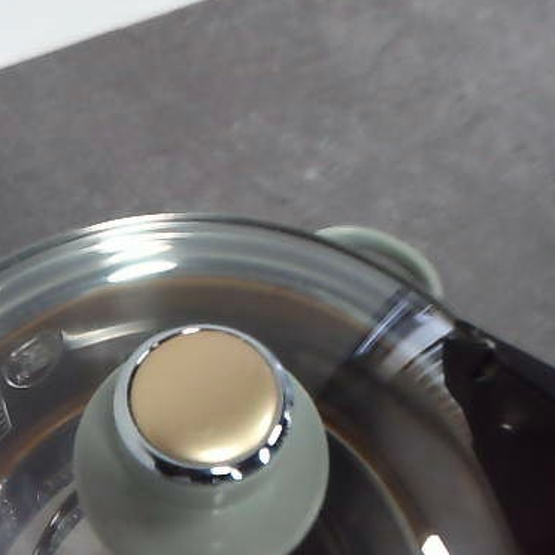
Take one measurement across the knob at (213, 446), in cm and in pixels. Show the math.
Actual size ≈ 7.3 cm
Edge pixels: (75, 446), (325, 446)
Size in pixels = 325 − 75 = 250 px
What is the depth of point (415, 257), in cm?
31.9
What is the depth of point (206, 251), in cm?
29.9
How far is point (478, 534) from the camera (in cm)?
25.8
